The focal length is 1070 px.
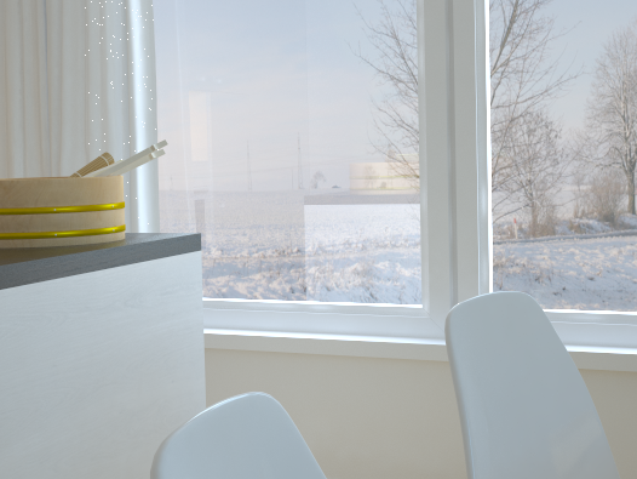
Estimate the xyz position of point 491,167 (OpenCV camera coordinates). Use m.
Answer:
(0.52, -0.22, 3.33)

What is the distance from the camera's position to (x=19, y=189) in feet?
6.90

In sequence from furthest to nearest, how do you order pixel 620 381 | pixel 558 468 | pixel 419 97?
pixel 419 97, pixel 620 381, pixel 558 468

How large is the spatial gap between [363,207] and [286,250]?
304 mm

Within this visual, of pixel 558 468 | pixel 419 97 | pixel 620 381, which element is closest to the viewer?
pixel 558 468

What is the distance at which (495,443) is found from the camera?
1.59 m

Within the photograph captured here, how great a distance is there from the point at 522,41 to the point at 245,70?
2.97ft

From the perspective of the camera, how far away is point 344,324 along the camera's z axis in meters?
3.49

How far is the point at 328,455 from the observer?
3.48 metres

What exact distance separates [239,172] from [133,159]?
53.8 inches

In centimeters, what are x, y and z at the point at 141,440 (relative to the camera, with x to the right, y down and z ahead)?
(-36, 41, 218)

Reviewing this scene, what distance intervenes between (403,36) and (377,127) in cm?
29

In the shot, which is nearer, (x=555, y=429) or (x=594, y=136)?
(x=555, y=429)

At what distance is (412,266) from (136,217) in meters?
0.92

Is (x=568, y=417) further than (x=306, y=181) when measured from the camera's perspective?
No

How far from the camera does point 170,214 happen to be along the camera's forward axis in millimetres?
3717

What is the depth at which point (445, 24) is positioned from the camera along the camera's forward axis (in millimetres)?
3306

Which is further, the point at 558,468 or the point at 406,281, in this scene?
the point at 406,281

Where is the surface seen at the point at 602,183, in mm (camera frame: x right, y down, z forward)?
(821, -163, 3221)

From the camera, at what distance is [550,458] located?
1.69 meters

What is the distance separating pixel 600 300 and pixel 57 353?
1.87 metres

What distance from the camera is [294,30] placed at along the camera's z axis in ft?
11.5

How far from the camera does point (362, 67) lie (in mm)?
3438
